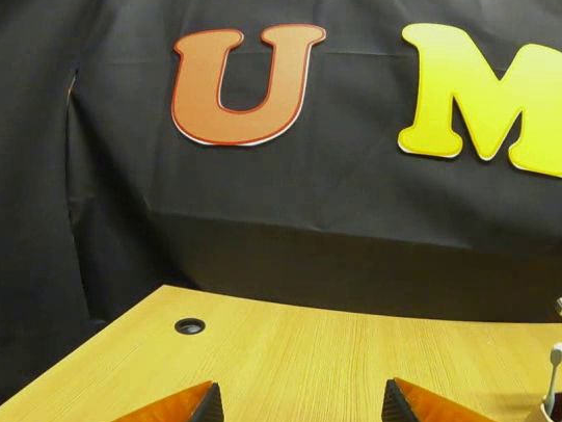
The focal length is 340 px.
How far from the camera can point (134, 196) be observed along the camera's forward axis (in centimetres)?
60.2

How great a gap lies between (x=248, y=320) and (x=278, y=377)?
0.158 meters

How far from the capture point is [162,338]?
43.1 centimetres

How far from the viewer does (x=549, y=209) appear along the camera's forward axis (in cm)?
45.1

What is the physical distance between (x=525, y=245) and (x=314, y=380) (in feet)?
1.461

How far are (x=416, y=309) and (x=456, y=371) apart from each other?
18.8cm

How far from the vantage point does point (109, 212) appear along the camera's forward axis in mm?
619

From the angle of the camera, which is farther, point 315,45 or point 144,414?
point 315,45

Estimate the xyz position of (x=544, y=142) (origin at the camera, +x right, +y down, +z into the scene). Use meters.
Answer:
(0.450, -0.157, 0.438)

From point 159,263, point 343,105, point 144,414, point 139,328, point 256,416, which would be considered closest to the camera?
point 144,414

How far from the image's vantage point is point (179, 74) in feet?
1.913

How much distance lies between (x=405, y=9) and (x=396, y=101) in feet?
0.734

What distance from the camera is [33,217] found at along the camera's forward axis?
528 mm

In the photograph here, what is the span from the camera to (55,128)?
0.559m

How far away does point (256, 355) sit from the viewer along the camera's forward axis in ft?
1.328

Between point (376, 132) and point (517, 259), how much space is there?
1.171 ft

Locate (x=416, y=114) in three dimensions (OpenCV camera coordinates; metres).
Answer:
(0.216, -0.187, 0.498)

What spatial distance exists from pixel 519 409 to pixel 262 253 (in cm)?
49.2

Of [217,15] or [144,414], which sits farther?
[217,15]

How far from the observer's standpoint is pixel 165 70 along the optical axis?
58.7 cm

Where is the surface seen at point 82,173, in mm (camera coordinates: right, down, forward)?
(-408, -102, 597)

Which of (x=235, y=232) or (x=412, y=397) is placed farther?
(x=235, y=232)

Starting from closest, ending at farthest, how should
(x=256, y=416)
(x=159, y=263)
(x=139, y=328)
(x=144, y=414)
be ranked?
(x=144, y=414)
(x=256, y=416)
(x=139, y=328)
(x=159, y=263)
